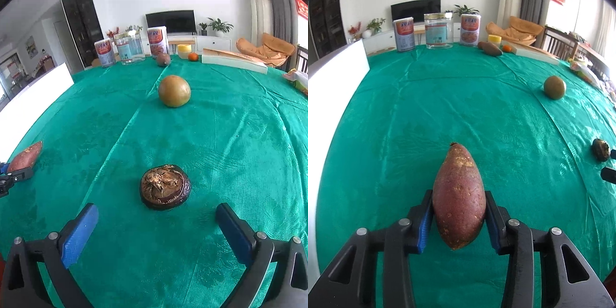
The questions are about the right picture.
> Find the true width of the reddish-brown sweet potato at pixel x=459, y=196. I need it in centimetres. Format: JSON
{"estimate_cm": 3.7}
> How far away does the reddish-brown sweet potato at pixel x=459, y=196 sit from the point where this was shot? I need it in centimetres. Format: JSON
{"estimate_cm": 8.9}
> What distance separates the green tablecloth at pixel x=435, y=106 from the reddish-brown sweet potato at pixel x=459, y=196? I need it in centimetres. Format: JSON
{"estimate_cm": 14.6}
